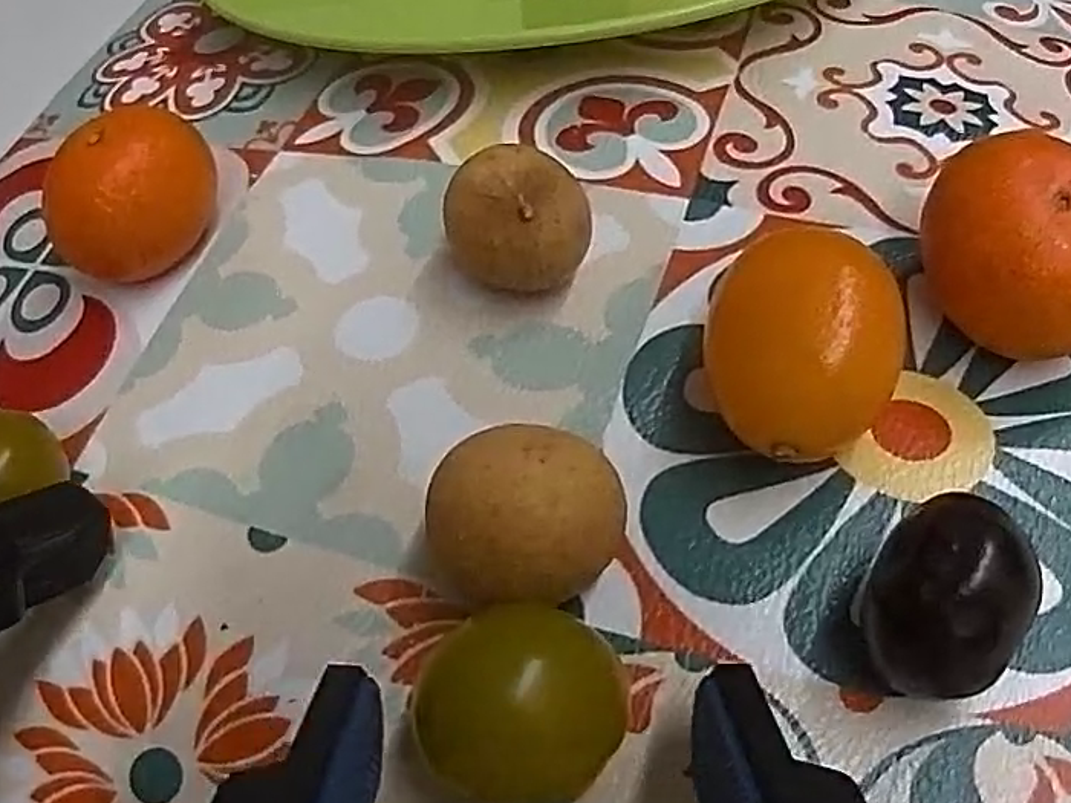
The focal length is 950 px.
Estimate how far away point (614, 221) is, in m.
0.187
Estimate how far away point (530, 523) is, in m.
0.128
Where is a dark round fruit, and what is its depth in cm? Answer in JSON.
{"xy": [952, 586], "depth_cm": 11.4}
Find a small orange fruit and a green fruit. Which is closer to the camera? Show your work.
Small orange fruit: pixel (808, 317), depth ≈ 13.5 cm
Green fruit: pixel (519, 710), depth ≈ 11.5 cm
Compare the depths: 11.5 < 13.5
Closer to the camera: green fruit
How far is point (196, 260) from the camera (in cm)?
19.8
